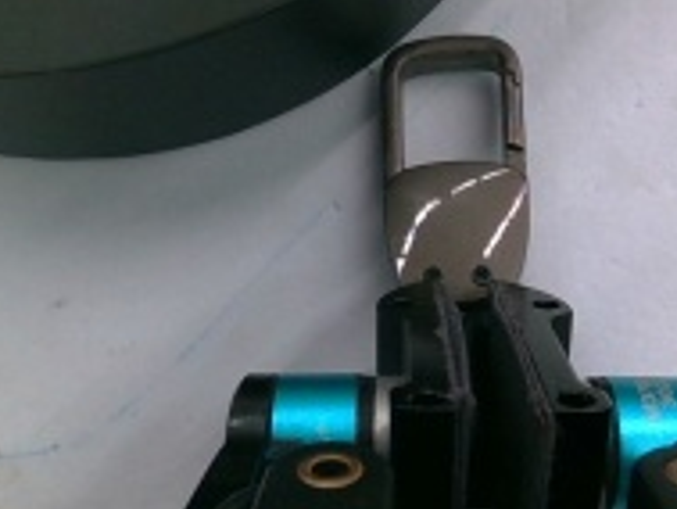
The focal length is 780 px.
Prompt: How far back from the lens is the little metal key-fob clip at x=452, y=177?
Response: 9.9 centimetres.

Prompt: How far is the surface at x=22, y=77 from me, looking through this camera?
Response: 9.5 centimetres.

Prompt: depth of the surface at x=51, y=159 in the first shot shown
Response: 12.3 centimetres.

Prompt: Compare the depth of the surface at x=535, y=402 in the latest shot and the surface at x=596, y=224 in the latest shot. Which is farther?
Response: The surface at x=596, y=224 in the latest shot.

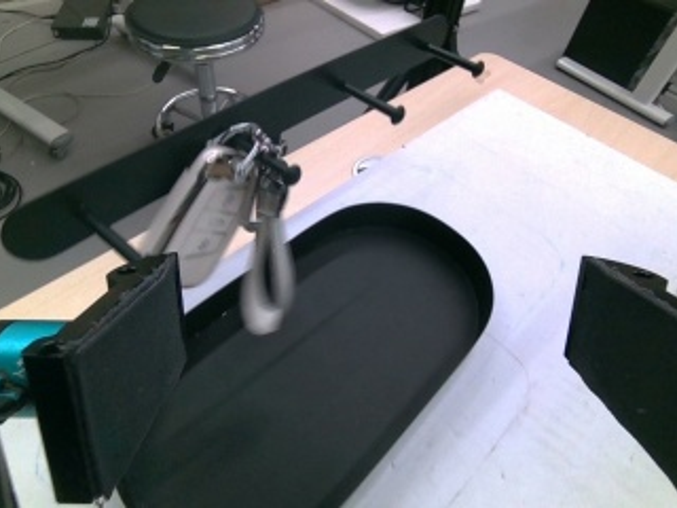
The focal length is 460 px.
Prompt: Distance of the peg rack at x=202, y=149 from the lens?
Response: 18.4 centimetres.

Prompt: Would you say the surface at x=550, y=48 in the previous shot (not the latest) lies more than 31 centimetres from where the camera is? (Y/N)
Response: N.

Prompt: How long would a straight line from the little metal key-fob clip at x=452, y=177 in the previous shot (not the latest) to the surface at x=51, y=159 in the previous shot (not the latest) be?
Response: 6.3 centimetres.

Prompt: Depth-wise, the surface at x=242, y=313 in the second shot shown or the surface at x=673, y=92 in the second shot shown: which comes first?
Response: The surface at x=242, y=313 in the second shot shown.

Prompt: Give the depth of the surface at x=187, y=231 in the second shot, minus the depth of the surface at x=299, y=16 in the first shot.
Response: 8.5 centimetres.

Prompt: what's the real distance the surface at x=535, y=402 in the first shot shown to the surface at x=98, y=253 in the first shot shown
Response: 7.4 centimetres.

